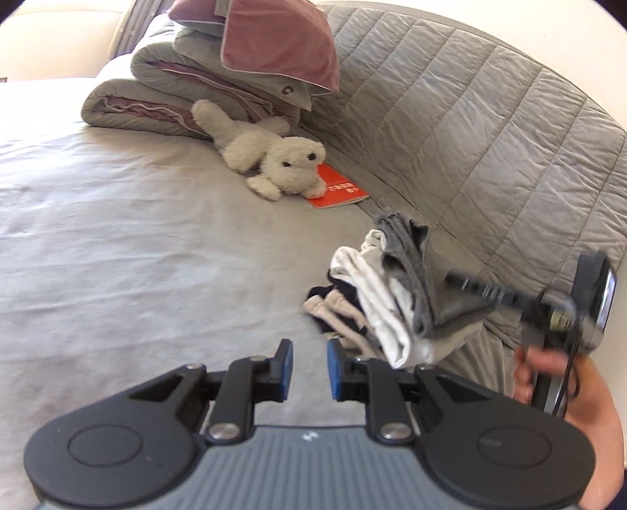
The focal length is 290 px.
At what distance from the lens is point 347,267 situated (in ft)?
1.123

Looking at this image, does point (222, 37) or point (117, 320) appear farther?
point (222, 37)

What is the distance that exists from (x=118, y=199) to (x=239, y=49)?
0.355 m

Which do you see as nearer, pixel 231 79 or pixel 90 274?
pixel 90 274

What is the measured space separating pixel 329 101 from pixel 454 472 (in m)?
0.916

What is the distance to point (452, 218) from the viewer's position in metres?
0.584

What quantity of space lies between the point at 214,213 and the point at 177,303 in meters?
0.188

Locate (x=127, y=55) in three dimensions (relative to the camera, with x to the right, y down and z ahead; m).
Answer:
(-0.621, -0.752, 0.635)

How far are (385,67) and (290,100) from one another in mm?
318

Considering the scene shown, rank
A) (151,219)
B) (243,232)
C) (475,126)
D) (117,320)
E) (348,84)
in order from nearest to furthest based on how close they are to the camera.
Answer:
(117,320) < (151,219) < (243,232) < (475,126) < (348,84)

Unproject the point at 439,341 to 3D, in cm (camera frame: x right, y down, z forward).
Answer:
(13.2, 6.7, 27.3)

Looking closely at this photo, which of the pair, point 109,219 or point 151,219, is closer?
point 109,219

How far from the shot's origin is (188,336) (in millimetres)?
248

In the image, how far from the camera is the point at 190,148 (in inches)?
21.92

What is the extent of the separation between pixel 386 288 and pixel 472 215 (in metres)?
0.385

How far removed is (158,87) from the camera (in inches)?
19.66

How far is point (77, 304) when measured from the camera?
0.207 m

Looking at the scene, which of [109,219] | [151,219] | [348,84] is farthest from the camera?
[348,84]

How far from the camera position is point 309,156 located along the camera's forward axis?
20.80 inches

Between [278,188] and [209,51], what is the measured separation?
34.5 cm

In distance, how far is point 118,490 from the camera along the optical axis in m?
0.035

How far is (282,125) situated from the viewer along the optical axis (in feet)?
2.232

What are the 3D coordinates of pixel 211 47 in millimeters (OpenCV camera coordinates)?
(-204, -474, 444)
